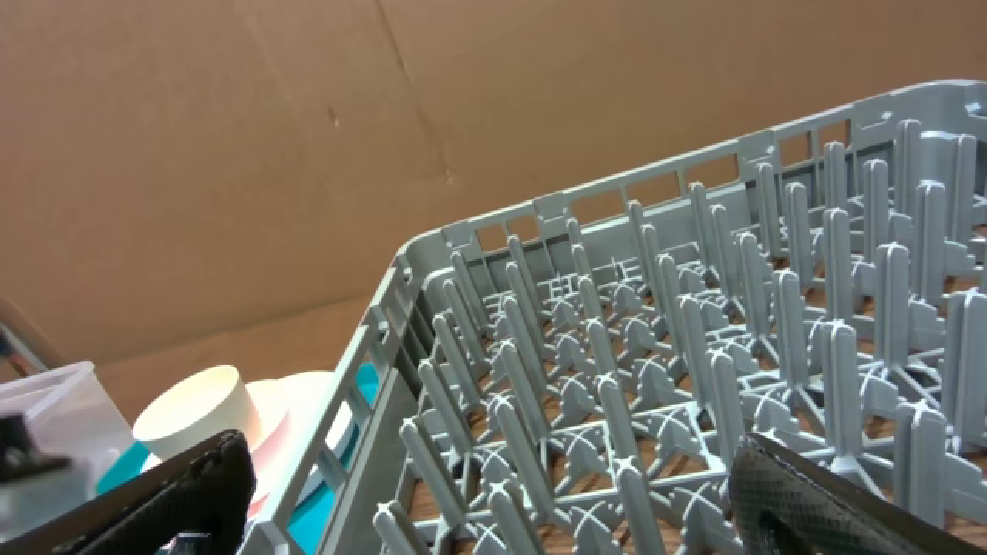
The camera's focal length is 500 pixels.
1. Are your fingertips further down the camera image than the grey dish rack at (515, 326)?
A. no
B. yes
B. yes
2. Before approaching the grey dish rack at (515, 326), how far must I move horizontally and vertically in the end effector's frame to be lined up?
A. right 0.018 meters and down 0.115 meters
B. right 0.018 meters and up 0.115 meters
A. right 0.018 meters and down 0.115 meters
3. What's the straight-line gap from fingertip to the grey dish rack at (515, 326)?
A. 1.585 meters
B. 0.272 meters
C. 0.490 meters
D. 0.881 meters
B. 0.272 meters
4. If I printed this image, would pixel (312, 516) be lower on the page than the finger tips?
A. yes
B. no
A. yes
